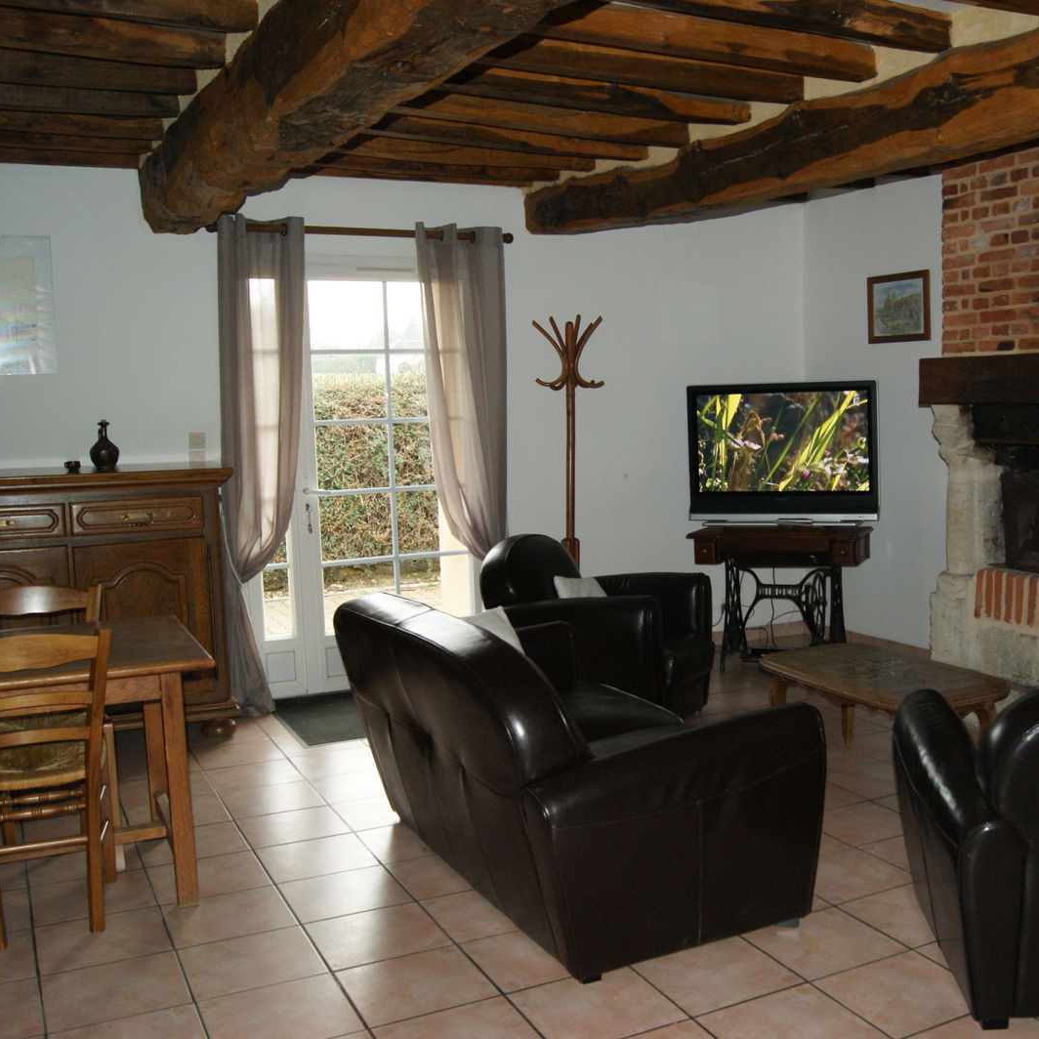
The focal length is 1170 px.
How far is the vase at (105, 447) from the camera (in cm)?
531.4
